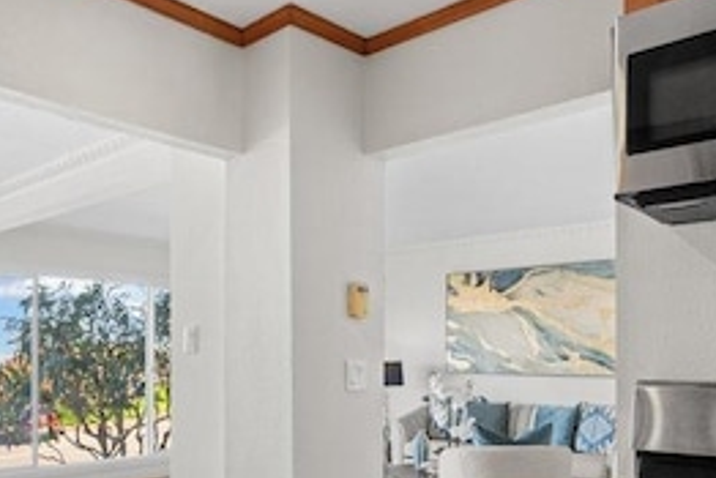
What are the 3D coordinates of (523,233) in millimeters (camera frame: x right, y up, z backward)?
(1590, -14, -7837)

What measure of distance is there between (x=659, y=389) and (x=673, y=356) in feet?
0.30

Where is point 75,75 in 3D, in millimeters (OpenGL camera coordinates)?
(-889, 497, -2328)

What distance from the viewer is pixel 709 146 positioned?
1.76m

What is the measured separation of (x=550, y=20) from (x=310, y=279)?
1124mm

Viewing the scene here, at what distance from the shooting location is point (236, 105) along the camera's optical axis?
2878 millimetres

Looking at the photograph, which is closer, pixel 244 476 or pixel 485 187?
pixel 244 476

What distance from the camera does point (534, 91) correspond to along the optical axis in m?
2.60

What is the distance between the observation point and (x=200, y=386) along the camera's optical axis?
298 centimetres

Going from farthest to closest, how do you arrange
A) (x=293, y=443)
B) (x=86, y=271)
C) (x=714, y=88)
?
(x=86, y=271) → (x=293, y=443) → (x=714, y=88)

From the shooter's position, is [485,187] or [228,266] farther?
[485,187]

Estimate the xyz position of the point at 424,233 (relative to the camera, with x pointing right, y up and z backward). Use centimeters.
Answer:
(62, 0, -779)

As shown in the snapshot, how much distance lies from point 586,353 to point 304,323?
5.13 m

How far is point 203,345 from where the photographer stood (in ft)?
9.85

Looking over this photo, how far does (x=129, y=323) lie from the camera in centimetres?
776

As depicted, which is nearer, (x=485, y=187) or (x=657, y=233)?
(x=657, y=233)

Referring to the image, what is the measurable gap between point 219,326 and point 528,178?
3.37 meters

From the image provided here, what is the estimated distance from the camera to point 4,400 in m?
6.50

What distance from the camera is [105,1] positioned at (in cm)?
246

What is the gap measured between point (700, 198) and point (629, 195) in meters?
0.15

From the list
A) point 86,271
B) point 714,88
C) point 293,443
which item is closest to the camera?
point 714,88

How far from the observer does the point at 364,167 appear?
3.05 m

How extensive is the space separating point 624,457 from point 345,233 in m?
1.31
